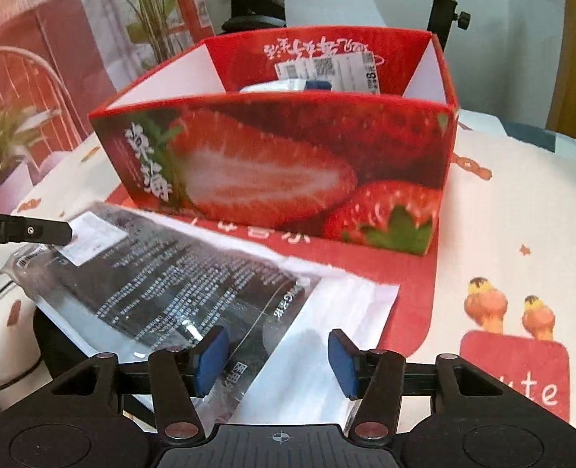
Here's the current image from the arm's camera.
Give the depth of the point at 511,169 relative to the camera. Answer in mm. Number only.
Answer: 298
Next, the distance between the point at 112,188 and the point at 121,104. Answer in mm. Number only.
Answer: 144
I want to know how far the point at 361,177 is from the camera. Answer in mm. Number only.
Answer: 207
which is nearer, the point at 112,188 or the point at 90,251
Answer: point at 90,251
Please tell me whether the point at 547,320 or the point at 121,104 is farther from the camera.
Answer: point at 121,104
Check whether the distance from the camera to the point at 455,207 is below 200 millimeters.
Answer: No.
